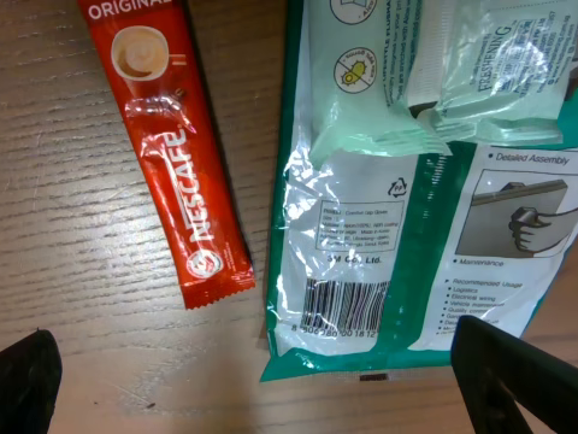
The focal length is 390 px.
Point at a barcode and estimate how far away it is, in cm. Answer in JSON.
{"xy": [347, 310], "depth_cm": 17.6}
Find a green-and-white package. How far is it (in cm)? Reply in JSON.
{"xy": [370, 241], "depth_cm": 16.1}
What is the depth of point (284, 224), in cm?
15.8
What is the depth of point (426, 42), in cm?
11.2
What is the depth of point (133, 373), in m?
0.203
